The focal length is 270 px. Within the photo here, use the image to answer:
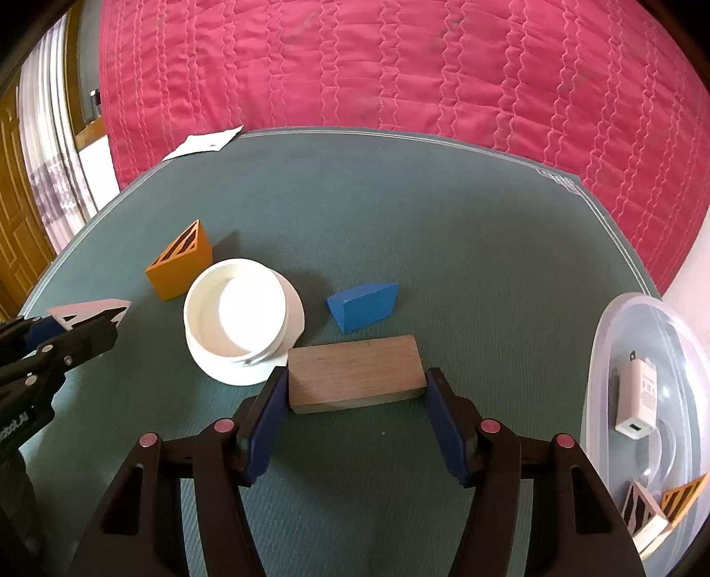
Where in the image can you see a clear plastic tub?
(604, 355)

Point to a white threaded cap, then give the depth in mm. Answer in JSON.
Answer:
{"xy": [242, 320], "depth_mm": 114}

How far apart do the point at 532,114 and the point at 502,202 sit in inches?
10.05

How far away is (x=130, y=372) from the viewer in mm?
123

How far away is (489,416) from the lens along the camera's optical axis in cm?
11.4

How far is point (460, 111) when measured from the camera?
343 mm

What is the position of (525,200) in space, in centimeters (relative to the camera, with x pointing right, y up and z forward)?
(19.3, 11.4, 25.3)

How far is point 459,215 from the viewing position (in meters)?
0.221

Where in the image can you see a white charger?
(637, 402)

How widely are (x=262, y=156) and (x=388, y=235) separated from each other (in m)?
0.241

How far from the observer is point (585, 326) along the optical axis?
5.72 inches

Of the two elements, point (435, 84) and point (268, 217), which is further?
point (435, 84)

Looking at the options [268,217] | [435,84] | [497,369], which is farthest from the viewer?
[435,84]

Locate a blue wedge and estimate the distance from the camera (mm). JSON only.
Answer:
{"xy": [364, 304], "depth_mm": 134}

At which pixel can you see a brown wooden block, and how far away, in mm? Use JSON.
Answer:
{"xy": [355, 373], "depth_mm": 116}

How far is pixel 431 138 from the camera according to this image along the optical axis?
36.8 centimetres

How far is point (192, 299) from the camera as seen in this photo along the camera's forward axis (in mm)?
113

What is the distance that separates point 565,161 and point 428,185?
33.6 cm

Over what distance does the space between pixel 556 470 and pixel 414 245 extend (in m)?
0.168

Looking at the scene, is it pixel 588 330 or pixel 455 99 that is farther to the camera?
pixel 455 99

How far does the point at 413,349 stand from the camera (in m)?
0.123

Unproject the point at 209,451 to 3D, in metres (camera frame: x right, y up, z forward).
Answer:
(-0.041, -0.043, 0.061)
